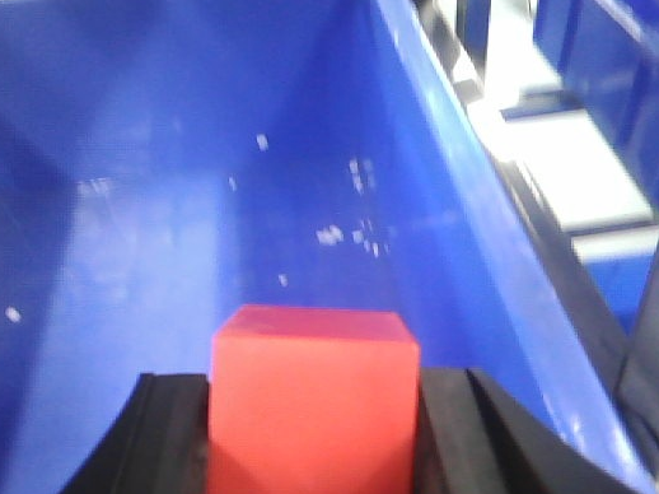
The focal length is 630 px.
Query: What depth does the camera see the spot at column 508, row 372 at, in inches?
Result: I'd say 9 inches.
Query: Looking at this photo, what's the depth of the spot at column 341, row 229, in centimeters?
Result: 48 centimeters from the camera.
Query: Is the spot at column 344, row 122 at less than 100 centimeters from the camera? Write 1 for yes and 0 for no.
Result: 1
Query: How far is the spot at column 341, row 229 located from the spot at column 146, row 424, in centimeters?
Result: ~39 centimeters
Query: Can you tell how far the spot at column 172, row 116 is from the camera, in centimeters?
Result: Around 50 centimeters.
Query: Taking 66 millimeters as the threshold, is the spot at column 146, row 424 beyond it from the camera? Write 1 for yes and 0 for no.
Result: 1
